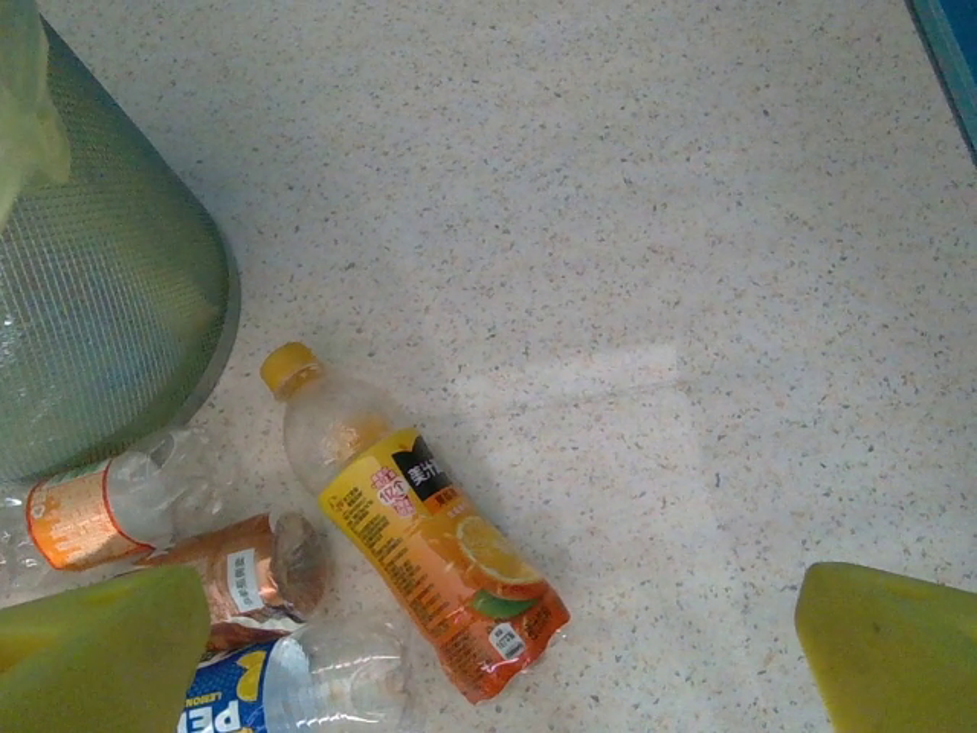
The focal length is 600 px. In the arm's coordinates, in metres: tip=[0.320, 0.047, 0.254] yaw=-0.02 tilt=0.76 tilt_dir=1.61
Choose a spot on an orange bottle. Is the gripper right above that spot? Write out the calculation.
Orange bottle: at (429, 552)
Where the gripper would land: (526, 568)
Error right in the picture ≈ -0.043 m
Error up in the picture ≈ 0.008 m
Picture right, in the arm's axes = (cos(yaw), sin(yaw)) = (cos(-0.02), sin(-0.02)) = (1.000, -0.020)
Picture up, in the arm's axes = (-sin(yaw), cos(yaw)) = (0.020, 1.000)
Move = error right × picture right + error up × picture up = -0.043 × (1.000, -0.020) + 0.008 × (0.020, 1.000) = (-0.043, 0.009) m
New position = tip + move = (0.320, 0.047) + (-0.043, 0.009) = (0.277, 0.056) m
Length of the move = √((-0.043)² + 0.009²) = 0.044 m
Lined up (within 0.02 m)? 0.044 ≥ 0.02, so no
